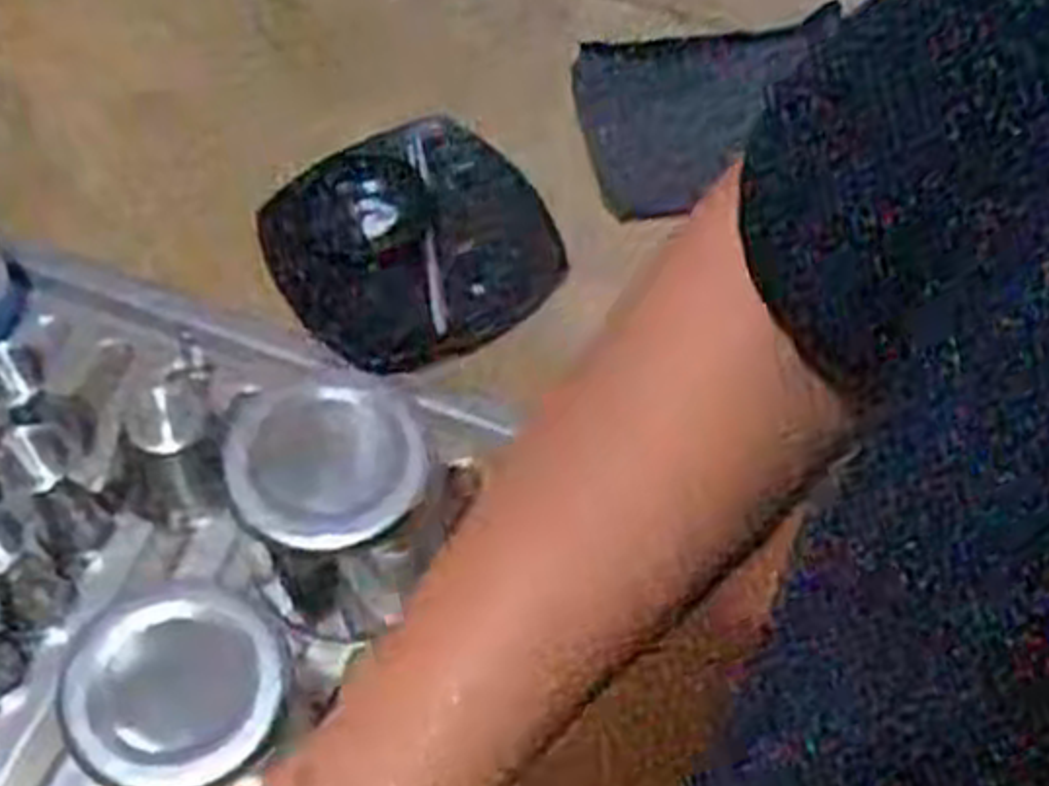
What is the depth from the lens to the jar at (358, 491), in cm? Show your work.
Edges: (343, 372), (343, 644)
Physical size across the view ≈ 12.7 cm
Size in pixels = 644 − 372 = 272 px
Focal length ≈ 1470 px
Depth = focal length × physical size ÷ size in pixels = 1470 × 12.7 ÷ 272 = 68.6 cm
